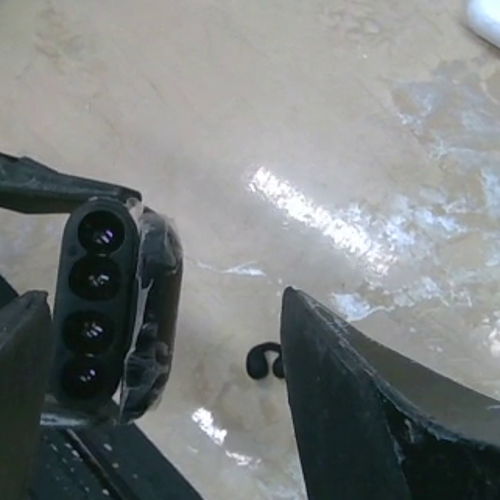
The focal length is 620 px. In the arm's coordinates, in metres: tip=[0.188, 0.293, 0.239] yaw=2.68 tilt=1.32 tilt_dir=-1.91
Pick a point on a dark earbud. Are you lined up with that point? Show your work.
Dark earbud: at (256, 363)
Going straight down, the gripper lands at: (347, 412)
Error right in the image ~ -0.047 m
Error up in the image ~ 0.029 m
Image right, in the arm's axes = (cos(yaw), sin(yaw)) = (cos(2.68), sin(2.68)) = (-0.895, 0.445)
Image up, in the arm's axes = (-sin(yaw), cos(yaw)) = (-0.445, -0.895)
Move = error right * image right + error up * image up = -0.047 * (-0.895, 0.445) + 0.029 * (-0.445, -0.895) = (0.029, -0.047) m
Goal = tip + move = (0.188, 0.293) + (0.029, -0.047) = (0.217, 0.246) m
Distance to move = sqrt(0.029**2 + (-0.047)**2) = 0.055 m
Lined up (within 0.02 m)? 0.055 >= 0.02, so no
